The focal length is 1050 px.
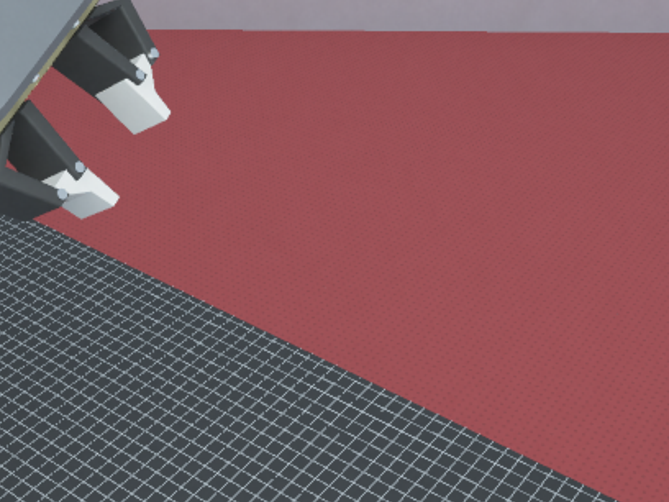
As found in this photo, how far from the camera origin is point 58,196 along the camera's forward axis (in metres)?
0.42

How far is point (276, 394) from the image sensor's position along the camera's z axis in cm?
80.7

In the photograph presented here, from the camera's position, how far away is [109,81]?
465 mm

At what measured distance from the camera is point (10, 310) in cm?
90.2

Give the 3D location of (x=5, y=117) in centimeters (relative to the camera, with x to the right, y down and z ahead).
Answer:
(-12.8, -5.2, 41.3)

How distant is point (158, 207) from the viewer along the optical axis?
2642mm

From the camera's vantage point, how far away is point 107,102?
0.48 m

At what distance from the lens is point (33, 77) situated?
409 millimetres

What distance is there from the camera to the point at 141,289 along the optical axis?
920 millimetres

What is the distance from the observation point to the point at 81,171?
0.43m
